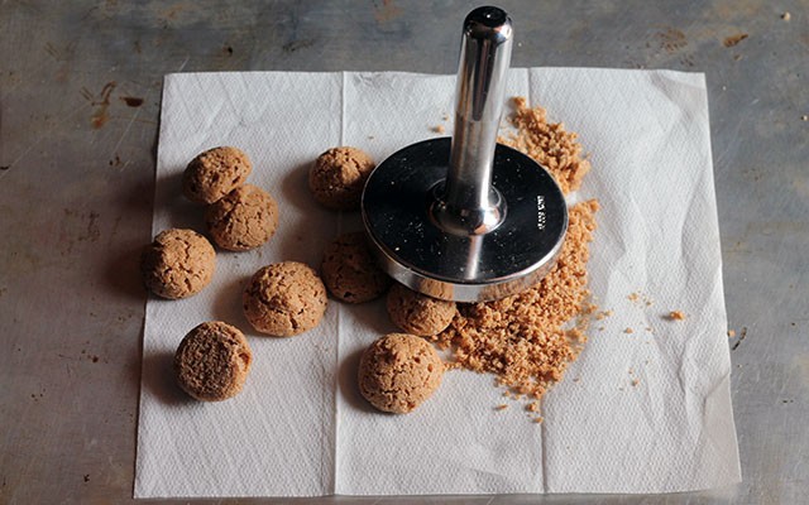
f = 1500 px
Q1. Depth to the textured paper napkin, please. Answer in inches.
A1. 24.1 inches

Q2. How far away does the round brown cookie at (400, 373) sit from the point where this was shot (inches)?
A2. 23.9 inches

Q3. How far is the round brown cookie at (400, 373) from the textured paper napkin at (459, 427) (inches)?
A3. 1.3 inches

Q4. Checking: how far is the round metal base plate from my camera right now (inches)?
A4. 24.7 inches

